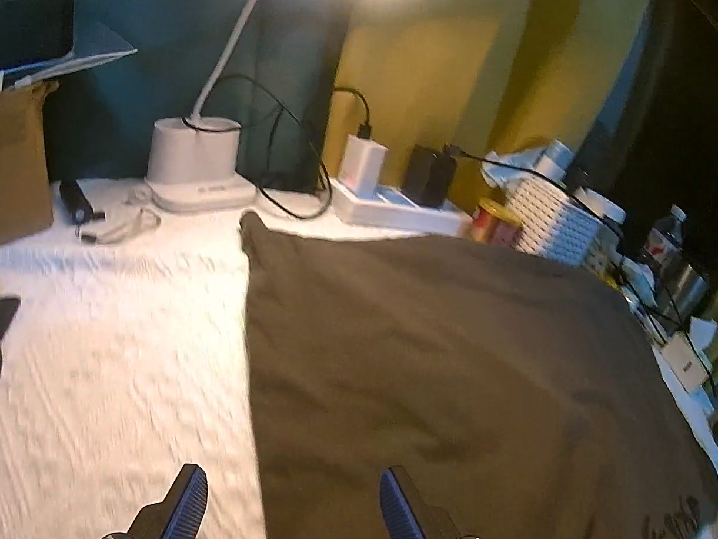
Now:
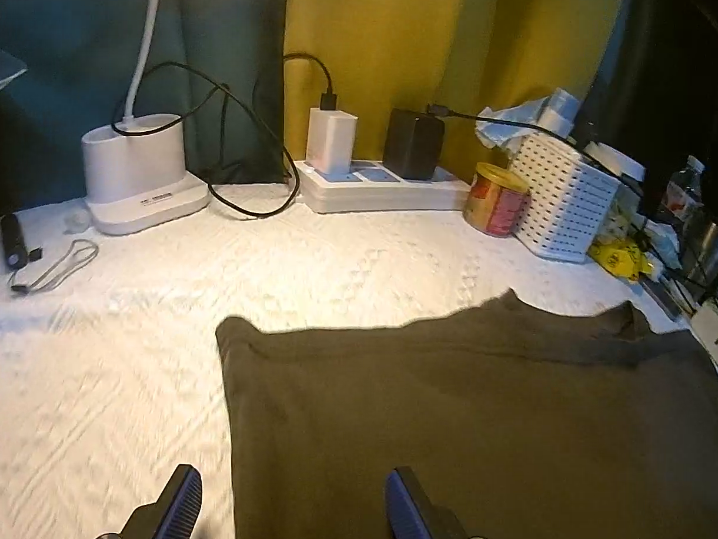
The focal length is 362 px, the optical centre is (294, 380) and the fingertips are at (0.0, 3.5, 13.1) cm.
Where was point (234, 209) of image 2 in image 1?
[279, 208]
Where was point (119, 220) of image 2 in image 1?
[178, 200]
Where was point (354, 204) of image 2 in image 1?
[376, 220]
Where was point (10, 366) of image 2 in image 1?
[73, 299]
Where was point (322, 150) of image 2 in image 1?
[355, 172]
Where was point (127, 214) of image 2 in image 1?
[185, 197]
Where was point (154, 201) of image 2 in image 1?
[209, 191]
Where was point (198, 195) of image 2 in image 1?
[247, 192]
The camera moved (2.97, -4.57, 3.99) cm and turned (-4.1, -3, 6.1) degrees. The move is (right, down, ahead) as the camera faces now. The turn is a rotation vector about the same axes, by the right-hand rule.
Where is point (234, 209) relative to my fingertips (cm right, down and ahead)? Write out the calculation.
In image 1: (279, 208)
Lens distortion: significant, but it mostly cancels in the depth
Without the rotation = (279, 208) rotated by (4.1, 3, -6.1) degrees = (277, 177)
Shift in x = 277 - 234 = 43 px
Pixels from centre = 277 - 294 = -17 px
Depth = (focal length * move right - pixels from centre * move ahead) / shift = (362 * 2.97 - (-17) * 3.99) / 43 = (1075.14 - (-67.83)) / 43 = 1142.97 / 43 = 26.6 cm
Right of the camera ~ -4.8 cm
Down from the camera ~ -13.7 cm
Offset = (right, down, depth) - fingertips = (-4.8, -13.7, 26.6) - (0.0, 3.5, 13.1) = (-4.8, -17.2, 13.5) cm
Would the fingertips close on that exact spot? no
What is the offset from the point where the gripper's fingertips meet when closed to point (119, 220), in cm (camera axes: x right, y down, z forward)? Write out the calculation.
In image 1: (178, 200)
Lens distortion: too large to triangulate
Depth by eye ~ 23.2 cm
Right of the camera ~ -13.3 cm
Down from the camera ~ -12.1 cm
Offset = (right, down, depth) - fingertips = (-13.3, -12.1, 23.2) - (0.0, 3.5, 13.1) = (-13.3, -15.6, 10.1) cm
Would the fingertips close on that exact spot? no
